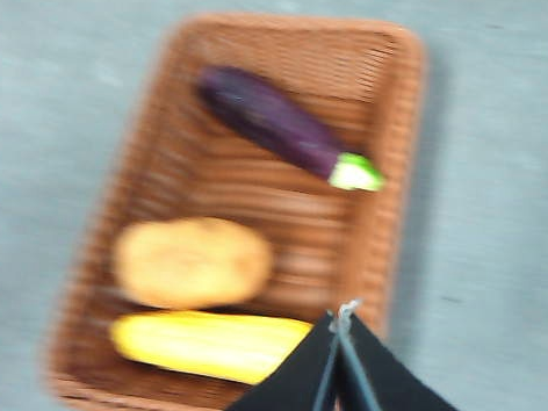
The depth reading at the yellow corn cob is 31.3 cm.
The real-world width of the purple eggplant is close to 3.9 cm.
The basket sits 38.0 cm from the camera.
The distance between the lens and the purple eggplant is 37.1 cm.
